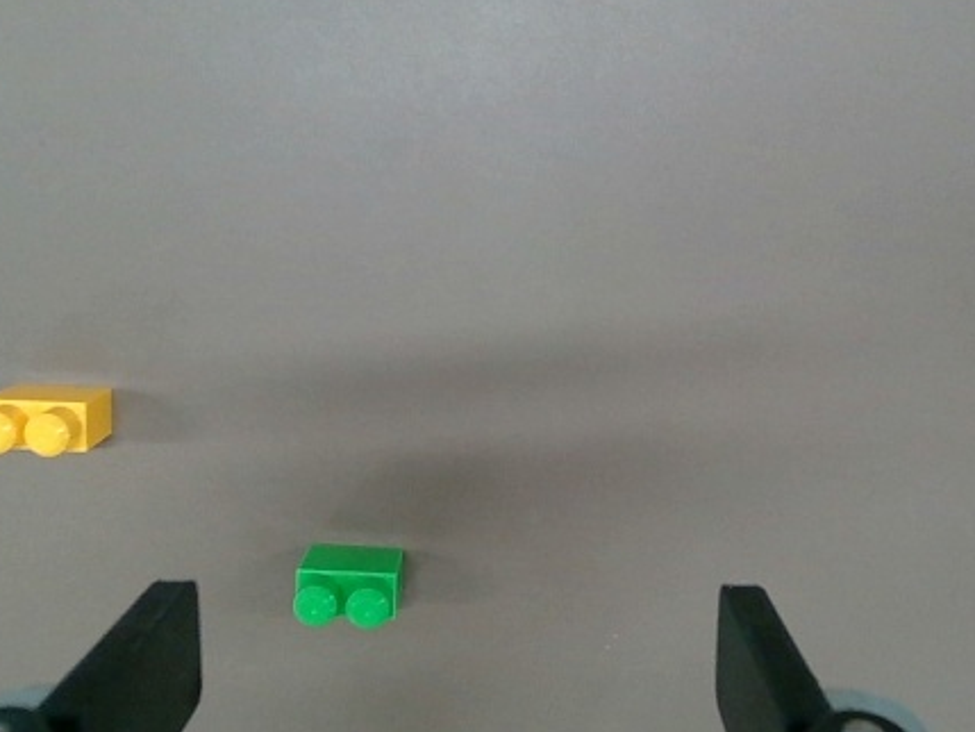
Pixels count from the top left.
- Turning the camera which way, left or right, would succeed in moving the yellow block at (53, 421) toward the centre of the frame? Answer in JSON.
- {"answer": "left"}
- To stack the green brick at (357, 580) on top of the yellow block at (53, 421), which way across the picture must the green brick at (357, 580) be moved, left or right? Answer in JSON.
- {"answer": "left"}
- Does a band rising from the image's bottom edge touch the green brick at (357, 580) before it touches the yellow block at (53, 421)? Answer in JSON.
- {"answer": "yes"}
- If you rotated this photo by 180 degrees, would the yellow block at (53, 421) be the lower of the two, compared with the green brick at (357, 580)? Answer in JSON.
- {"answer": "yes"}
